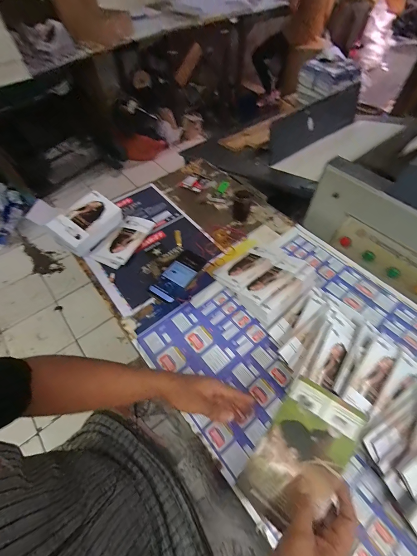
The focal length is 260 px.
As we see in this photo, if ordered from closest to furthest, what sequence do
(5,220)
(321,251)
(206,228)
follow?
1. (321,251)
2. (206,228)
3. (5,220)

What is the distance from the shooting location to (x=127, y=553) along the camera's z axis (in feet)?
0.914

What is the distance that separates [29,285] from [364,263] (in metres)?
1.780

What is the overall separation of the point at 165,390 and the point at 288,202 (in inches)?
62.35

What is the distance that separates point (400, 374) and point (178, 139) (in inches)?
91.75

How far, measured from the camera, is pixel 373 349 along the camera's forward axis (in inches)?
20.25

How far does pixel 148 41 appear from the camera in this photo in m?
1.676

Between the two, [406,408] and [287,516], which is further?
[406,408]

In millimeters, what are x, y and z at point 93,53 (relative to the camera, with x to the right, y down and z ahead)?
(-667, -1299, 1489)

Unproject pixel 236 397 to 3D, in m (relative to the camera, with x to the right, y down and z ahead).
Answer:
(0.046, 0.199, 0.427)

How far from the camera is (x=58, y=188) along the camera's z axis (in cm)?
201.0

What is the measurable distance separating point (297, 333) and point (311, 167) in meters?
0.827

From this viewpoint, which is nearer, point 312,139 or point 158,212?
point 158,212

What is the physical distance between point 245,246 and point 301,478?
0.556 meters

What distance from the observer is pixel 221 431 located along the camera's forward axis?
0.499 meters

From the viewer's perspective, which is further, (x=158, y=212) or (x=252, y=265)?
(x=158, y=212)

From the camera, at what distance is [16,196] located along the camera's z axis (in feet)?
6.257

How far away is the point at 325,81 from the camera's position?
1526 millimetres

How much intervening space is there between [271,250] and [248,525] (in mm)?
573

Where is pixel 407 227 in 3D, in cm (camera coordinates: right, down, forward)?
(49.8, -12.5, 64.4)

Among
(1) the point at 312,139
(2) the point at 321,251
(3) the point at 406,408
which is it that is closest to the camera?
(3) the point at 406,408

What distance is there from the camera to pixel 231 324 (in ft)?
2.049

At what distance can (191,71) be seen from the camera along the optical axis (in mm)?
2050
